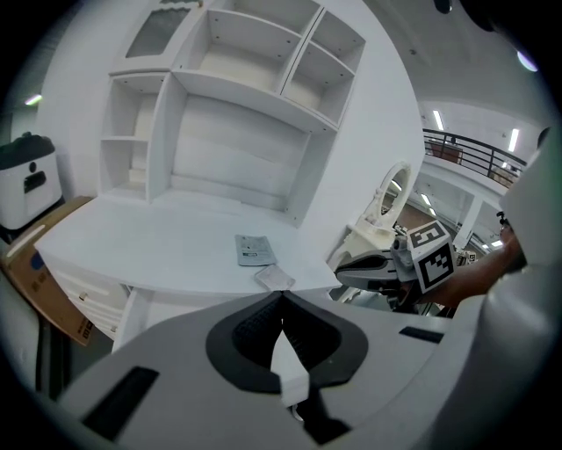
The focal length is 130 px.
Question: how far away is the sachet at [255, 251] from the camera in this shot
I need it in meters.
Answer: 0.403 meters

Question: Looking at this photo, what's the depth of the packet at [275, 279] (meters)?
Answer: 0.325 meters

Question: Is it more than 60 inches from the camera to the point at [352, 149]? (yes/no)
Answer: no

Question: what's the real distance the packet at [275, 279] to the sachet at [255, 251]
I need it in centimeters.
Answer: 11.4 centimeters

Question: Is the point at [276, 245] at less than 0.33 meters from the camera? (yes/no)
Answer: no

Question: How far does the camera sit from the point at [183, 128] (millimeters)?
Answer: 487 millimeters

